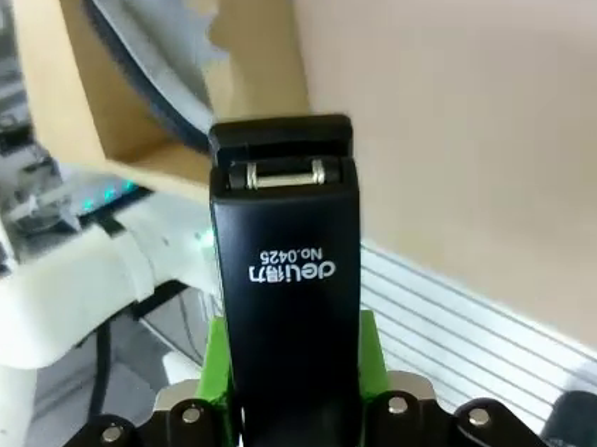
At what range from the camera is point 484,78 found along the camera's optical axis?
0.268 m

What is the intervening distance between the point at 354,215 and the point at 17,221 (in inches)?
100.31

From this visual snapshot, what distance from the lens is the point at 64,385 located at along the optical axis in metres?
3.070

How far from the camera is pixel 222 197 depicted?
9.4 cm

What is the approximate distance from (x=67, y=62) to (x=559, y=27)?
39.3cm

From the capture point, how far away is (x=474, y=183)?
0.304 meters

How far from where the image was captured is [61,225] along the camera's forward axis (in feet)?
8.288

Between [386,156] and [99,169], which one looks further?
[99,169]

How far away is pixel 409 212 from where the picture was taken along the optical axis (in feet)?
1.157

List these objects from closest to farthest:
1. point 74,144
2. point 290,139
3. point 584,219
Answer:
1. point 290,139
2. point 584,219
3. point 74,144

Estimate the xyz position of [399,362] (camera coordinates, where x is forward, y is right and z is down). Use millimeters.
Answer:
(664, 137, 186)

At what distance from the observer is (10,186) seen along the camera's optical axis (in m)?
2.137

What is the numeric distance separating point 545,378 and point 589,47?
405 mm

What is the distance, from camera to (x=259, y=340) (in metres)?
0.101

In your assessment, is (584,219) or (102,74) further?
(102,74)

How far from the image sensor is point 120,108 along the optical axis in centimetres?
44.7

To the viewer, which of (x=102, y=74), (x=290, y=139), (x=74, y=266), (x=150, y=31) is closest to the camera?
(x=290, y=139)

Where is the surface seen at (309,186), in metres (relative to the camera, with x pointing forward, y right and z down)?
(0.097, 0.002, -0.007)

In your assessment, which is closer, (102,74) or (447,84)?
(447,84)

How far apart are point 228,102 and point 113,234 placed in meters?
0.378

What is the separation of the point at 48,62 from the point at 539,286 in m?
0.471

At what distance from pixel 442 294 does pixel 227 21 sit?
395 mm

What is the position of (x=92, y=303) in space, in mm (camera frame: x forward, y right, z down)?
(573, -244, 96)
